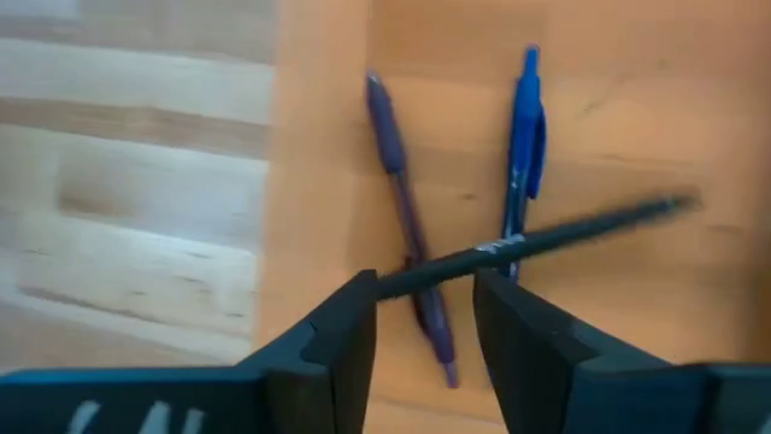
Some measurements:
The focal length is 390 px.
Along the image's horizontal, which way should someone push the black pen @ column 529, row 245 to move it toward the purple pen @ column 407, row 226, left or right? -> left
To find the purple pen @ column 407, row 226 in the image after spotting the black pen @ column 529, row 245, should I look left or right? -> left
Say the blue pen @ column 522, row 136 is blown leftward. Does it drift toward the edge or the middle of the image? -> the middle
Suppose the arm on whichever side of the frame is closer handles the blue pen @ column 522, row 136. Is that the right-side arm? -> yes
